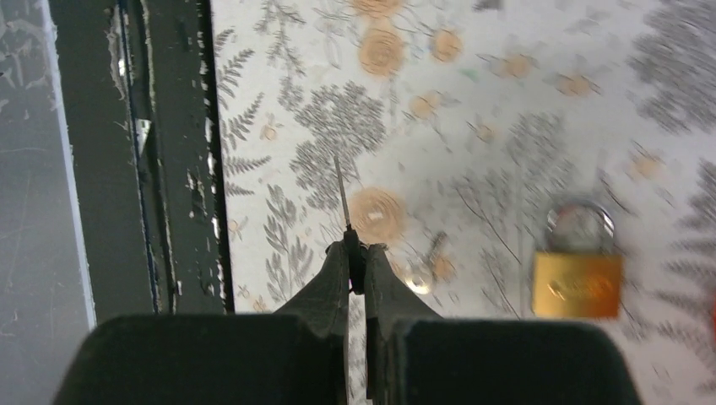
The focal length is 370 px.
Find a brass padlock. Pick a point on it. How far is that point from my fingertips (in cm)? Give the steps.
Where the fingertips would meet: pixel (359, 251), depth: about 14.9 cm
Brass padlock: pixel (577, 276), depth: about 21.0 cm
Forward = object depth - fingertip depth = 21.0 - 14.9 = 6.1 cm
Right of the fingertips: about 12.6 cm
Down from the fingertips: about 2.2 cm
Total distance = sqrt(forward^2 + right^2 + down^2) = sqrt(6.1^2 + 12.6^2 + 2.2^2) = 14.2 cm
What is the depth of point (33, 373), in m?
0.32
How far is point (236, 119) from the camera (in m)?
0.25
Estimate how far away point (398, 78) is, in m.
0.23
